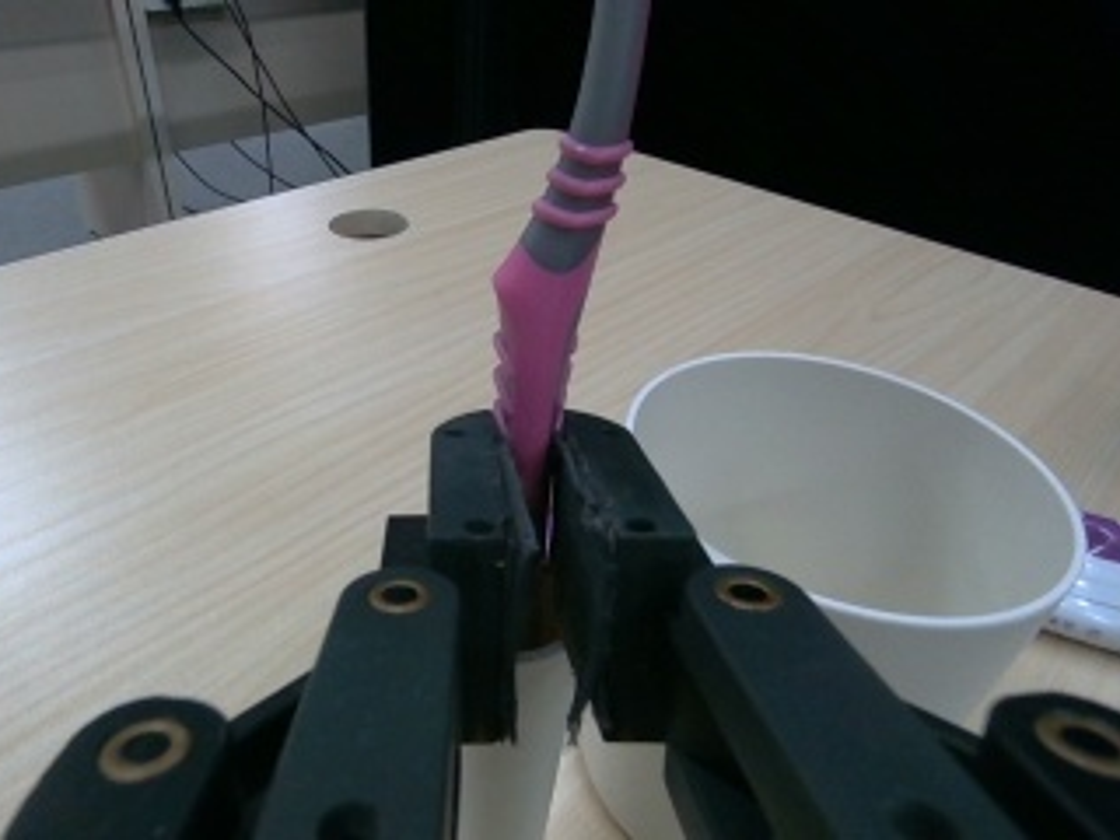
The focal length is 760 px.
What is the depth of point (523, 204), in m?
0.52
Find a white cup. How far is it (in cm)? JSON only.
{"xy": [848, 481], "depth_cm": 17.1}
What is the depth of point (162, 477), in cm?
27.4
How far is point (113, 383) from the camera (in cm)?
32.3
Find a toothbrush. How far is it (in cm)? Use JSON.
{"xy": [544, 271], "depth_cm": 8.9}
